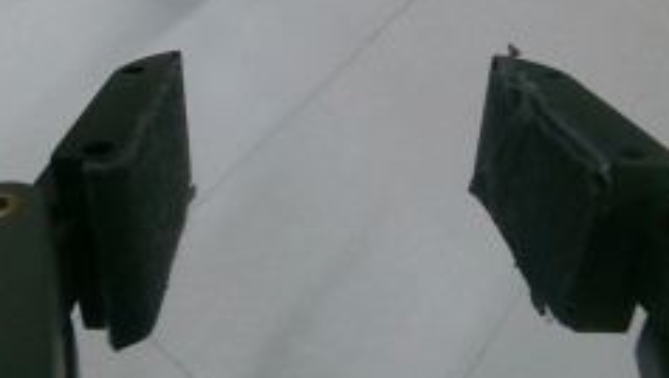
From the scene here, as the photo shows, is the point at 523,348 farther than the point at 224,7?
No

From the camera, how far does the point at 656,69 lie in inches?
9.50

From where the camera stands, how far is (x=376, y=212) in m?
0.194

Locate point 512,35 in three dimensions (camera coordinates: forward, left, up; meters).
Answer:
(0.241, -0.069, 0.060)

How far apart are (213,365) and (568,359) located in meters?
0.099

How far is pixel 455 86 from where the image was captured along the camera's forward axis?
8.82 inches

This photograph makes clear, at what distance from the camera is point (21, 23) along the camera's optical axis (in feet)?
0.705

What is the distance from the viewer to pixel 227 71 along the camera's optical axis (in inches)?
8.46

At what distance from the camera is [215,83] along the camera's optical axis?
0.695 feet

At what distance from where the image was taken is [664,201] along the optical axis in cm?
8.3

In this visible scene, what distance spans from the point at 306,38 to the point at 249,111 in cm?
4.0

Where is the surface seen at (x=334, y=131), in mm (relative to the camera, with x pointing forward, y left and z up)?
(208, 0, 20)

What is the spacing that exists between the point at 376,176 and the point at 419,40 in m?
0.064

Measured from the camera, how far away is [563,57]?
9.38 inches

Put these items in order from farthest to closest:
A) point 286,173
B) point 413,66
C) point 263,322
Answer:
point 413,66, point 286,173, point 263,322

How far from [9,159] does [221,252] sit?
0.246 feet

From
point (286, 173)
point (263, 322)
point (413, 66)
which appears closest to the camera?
point (263, 322)

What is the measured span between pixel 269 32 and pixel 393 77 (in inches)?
1.94

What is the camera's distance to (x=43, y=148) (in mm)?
191

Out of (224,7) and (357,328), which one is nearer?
(357,328)

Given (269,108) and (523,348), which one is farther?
(269,108)

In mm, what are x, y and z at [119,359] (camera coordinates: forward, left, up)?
(162, 58, -46)

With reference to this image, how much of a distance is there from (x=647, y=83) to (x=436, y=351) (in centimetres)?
13.8
